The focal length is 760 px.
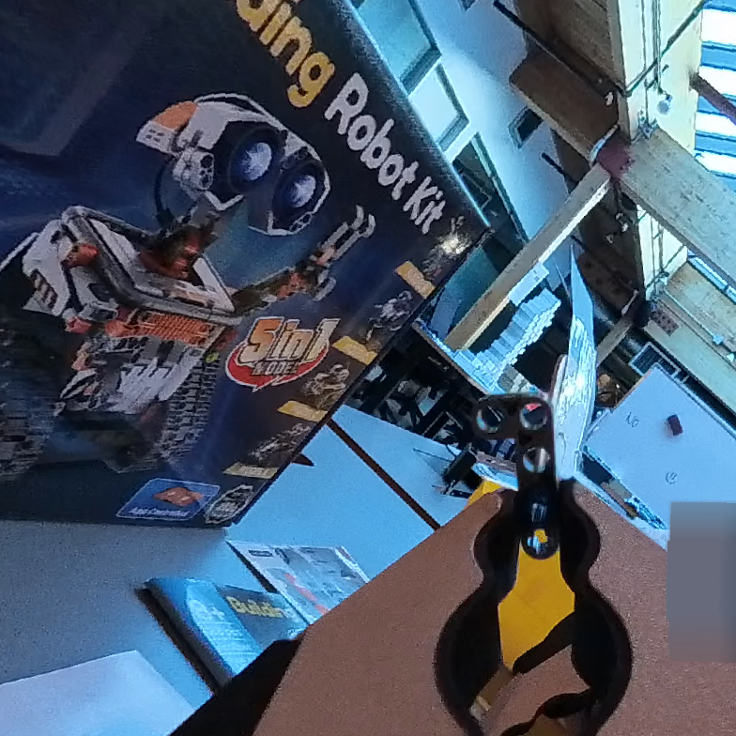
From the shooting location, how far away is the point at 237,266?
31.6 centimetres

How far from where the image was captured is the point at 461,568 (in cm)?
10.5

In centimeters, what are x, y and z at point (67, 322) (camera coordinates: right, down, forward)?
(-9.1, -0.8, 28.2)

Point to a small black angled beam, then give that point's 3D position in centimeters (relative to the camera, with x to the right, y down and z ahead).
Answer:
(528, 443), at (3.0, 1.5, 13.9)

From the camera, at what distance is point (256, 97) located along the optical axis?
276 mm

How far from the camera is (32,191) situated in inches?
9.72

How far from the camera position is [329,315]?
37.9cm

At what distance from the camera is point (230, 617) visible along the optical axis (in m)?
0.356

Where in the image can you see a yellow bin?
(532,599)

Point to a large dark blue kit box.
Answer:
[53,209]

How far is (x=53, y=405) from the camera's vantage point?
300 mm

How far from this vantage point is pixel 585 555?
0.107m
